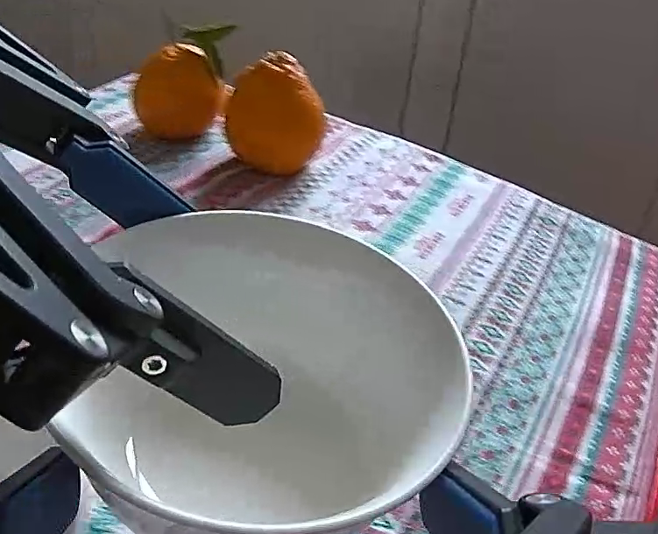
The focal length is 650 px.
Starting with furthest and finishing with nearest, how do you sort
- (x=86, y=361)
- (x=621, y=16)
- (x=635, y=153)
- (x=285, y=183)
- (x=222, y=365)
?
(x=635, y=153), (x=621, y=16), (x=285, y=183), (x=222, y=365), (x=86, y=361)

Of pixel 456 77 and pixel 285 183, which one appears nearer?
pixel 285 183

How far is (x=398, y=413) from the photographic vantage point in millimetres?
160

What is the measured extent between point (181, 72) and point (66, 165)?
0.356 meters

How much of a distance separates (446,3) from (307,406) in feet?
3.217

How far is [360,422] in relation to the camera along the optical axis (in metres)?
0.167

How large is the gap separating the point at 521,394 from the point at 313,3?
93.9 cm

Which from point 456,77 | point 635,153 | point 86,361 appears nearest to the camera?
point 86,361

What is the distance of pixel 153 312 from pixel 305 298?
0.072 metres

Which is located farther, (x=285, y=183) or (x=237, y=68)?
(x=237, y=68)

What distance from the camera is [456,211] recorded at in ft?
1.665

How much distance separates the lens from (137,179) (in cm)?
18.1

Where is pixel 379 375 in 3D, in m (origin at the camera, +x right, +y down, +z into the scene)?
(0.014, 0.028, 0.170)

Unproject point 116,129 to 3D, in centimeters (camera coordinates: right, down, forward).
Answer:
(-18.5, -12.5, 54.9)

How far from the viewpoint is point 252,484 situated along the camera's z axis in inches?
6.26

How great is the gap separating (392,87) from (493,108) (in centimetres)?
18.4

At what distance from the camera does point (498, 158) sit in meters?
1.109

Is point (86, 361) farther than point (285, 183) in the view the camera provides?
No

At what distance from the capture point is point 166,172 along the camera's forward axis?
495 mm

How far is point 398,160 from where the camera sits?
55.7 cm

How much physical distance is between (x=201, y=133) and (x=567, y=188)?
0.746 meters

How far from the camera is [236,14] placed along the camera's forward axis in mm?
1182

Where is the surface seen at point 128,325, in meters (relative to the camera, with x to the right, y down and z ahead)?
(-0.035, 0.010, 0.109)
